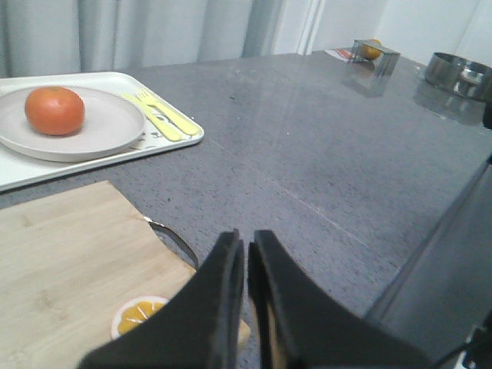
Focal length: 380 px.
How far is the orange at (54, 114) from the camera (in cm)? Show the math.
Real size ≈ 6.4 cm
Edges: (54, 86), (54, 134)
Size in the image = 134 - 86 = 48 px
Distance = focal length · real size / size in the image = 380 · 6.4 / 48 = 50.7 cm
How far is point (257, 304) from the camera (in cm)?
10.4
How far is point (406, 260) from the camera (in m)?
0.468
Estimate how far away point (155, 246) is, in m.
0.371
